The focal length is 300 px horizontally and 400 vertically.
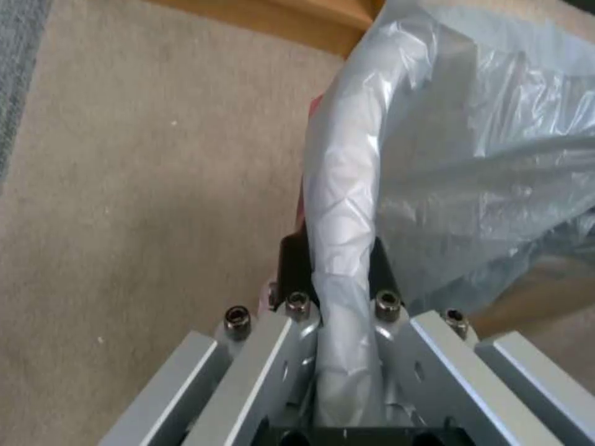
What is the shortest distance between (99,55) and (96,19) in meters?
0.041

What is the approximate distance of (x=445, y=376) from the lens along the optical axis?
71mm

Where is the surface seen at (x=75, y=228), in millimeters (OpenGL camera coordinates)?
(-223, -5, -302)

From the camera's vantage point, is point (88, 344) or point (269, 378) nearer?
point (269, 378)

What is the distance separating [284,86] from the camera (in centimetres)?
43.5

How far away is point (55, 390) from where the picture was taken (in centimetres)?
26.0

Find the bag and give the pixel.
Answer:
(434, 155)

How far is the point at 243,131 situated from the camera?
0.396 m

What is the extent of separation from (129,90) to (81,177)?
9.7 centimetres

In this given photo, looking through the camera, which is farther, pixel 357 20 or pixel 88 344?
pixel 357 20

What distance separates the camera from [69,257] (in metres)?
0.293

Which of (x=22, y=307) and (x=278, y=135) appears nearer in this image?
(x=22, y=307)

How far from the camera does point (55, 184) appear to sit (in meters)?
0.307

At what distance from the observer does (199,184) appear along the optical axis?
359 mm

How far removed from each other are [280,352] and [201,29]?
1.384ft

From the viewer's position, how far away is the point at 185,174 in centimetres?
35.6

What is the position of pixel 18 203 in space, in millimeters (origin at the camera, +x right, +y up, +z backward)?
(-270, 14, -291)

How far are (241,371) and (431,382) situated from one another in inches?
1.90
